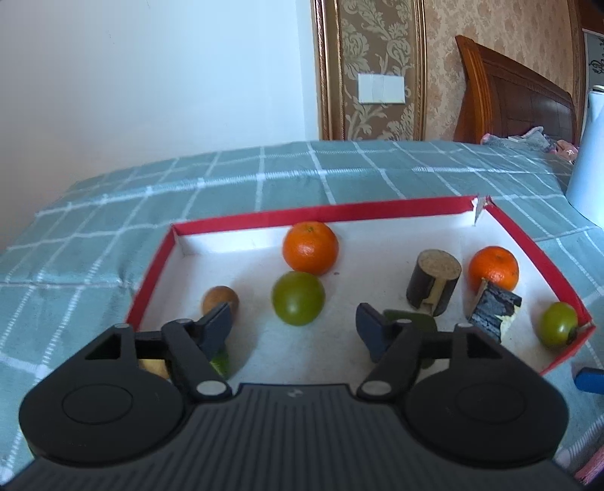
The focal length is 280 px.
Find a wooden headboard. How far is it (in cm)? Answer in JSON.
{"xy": [508, 99], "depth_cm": 84.9}
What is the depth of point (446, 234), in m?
0.250
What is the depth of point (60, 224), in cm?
33.4
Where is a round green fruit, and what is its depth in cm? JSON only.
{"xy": [298, 294], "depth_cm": 16.7}
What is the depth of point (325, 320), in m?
0.183
